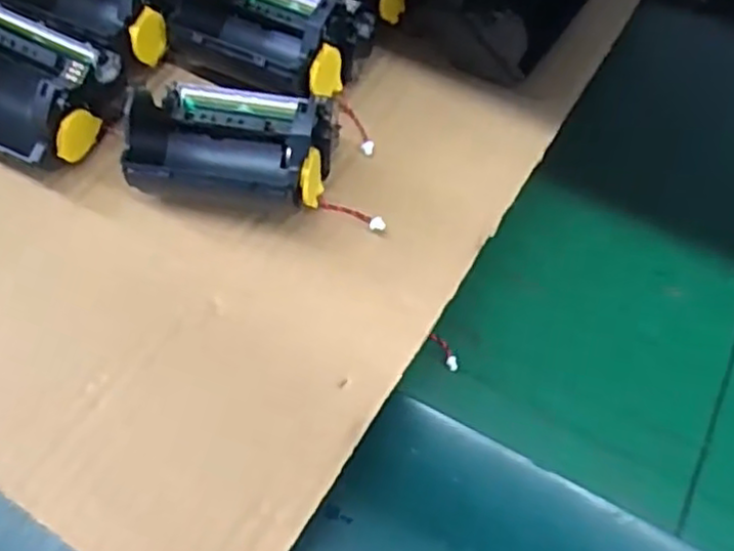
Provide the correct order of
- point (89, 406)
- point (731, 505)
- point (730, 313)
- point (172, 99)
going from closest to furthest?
1. point (89, 406)
2. point (172, 99)
3. point (731, 505)
4. point (730, 313)

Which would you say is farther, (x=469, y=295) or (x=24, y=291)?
(x=469, y=295)

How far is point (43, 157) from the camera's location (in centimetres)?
24.7

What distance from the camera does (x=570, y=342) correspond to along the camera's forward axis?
0.326 metres

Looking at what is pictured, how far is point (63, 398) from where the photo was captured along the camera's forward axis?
0.226 m

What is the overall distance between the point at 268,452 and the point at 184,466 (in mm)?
28

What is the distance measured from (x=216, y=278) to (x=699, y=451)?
0.211 meters

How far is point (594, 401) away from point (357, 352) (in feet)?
0.399

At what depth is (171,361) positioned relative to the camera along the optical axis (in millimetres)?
240

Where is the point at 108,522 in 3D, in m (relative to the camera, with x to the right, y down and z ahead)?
(-0.080, 0.077, 0.212)

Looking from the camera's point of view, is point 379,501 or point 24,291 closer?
point 24,291

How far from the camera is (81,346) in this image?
236 mm

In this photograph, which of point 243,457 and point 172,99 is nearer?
point 243,457

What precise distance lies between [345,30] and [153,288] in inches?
4.91

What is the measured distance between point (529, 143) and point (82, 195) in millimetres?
180

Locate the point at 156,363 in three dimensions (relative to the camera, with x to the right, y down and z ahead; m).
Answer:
(-0.073, 0.030, 0.239)

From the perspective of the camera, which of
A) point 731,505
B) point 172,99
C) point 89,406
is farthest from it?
point 731,505

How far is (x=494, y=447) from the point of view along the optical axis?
28.4 centimetres

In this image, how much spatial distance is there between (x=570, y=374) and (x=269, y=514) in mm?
157

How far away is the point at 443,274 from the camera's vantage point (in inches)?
10.68

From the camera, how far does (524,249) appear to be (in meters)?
0.341

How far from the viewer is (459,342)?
1.035 ft

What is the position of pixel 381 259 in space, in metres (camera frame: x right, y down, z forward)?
(0.005, -0.006, 0.271)
